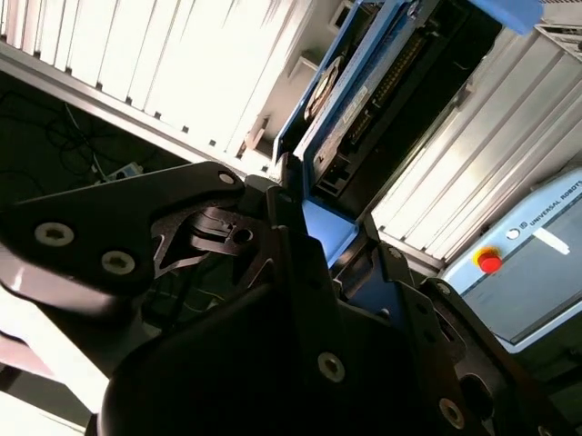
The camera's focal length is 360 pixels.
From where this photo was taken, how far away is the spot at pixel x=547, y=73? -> 0.43 meters
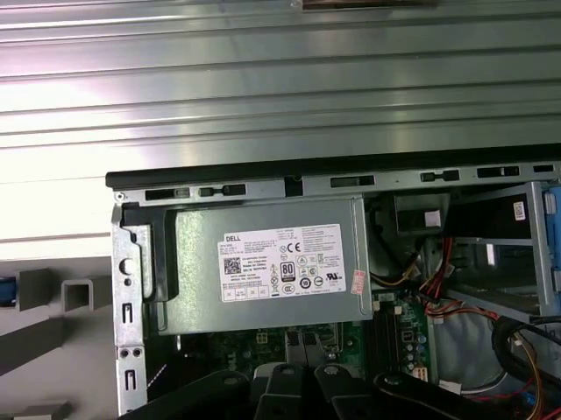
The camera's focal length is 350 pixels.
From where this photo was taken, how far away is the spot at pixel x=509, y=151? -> 0.21 meters
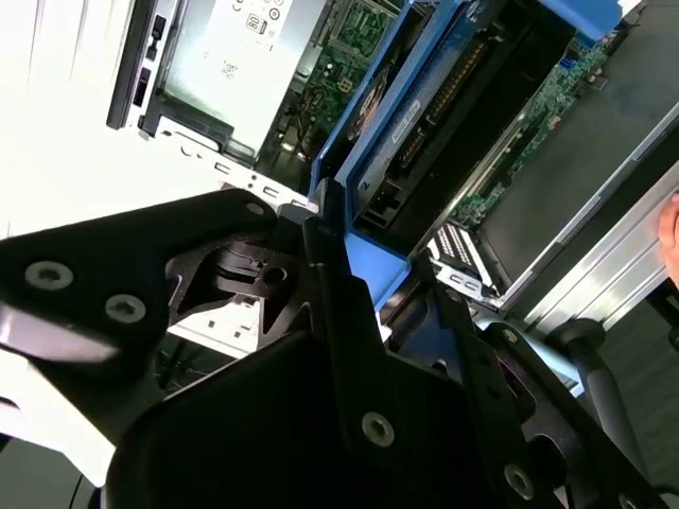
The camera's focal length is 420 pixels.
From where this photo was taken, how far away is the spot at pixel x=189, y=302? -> 0.10 meters
